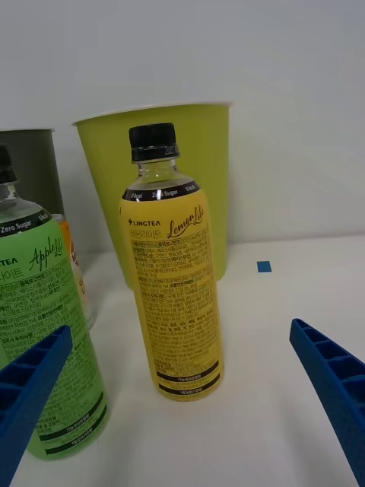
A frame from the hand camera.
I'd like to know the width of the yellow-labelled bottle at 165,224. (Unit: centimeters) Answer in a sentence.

The real width of the yellow-labelled bottle at 165,224 is roughly 5.7 cm.

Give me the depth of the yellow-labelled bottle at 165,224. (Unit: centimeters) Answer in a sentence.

The camera sees the yellow-labelled bottle at 165,224 at a depth of 18.2 cm.

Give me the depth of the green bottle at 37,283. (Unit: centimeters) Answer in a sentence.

The depth of the green bottle at 37,283 is 16.4 cm.

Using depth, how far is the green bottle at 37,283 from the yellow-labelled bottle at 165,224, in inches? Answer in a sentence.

The straight-line distance between the green bottle at 37,283 and the yellow-labelled bottle at 165,224 is 3.1 in.

